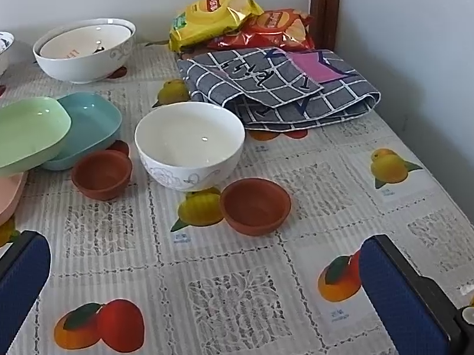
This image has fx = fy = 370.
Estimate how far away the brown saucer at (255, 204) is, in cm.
38.1
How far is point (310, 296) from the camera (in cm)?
30.3
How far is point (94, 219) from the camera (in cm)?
38.4
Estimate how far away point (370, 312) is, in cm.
28.2
